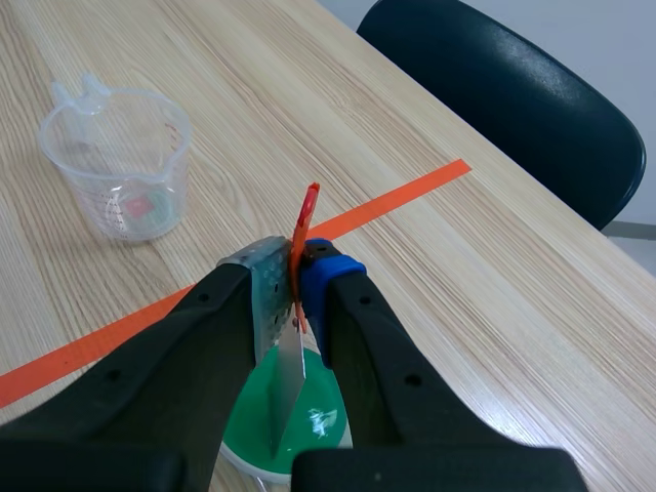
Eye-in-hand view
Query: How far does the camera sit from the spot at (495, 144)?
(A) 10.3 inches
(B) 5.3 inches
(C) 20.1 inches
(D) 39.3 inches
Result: (C) 20.1 inches
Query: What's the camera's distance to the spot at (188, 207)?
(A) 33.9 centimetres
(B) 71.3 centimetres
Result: (A) 33.9 centimetres
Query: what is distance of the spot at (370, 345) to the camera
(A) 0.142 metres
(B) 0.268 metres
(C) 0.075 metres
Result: (C) 0.075 metres
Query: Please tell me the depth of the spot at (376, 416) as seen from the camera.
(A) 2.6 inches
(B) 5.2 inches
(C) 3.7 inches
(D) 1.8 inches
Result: (A) 2.6 inches
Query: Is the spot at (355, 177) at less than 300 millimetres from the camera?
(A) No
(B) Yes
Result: (A) No
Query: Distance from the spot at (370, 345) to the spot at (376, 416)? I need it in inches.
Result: 0.5 inches
